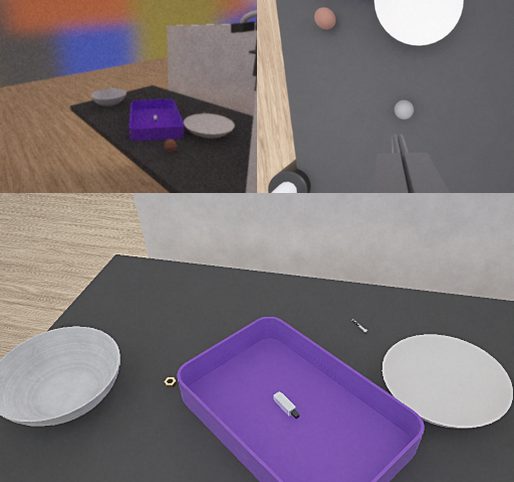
How far away from the viewer does the bowl at (419, 19) sit?
1. 0.10 metres 2. 0.19 metres 3. 0.37 metres 4. 0.05 metres
Answer:
3.
Is the ball at (404, 109) less than 0.81 metres away from where the picture was taken?
1. No 2. Yes
Answer:
2.
how far between the ball at (404, 109) and the bowl at (419, 19)
1. 0.13 metres 2. 0.34 metres 3. 0.21 metres 4. 0.56 metres
Answer:
3.
distance camera pixel (271, 49)
1. 0.35 metres 2. 1.04 metres 3. 0.50 metres 4. 0.72 metres
Answer:
2.
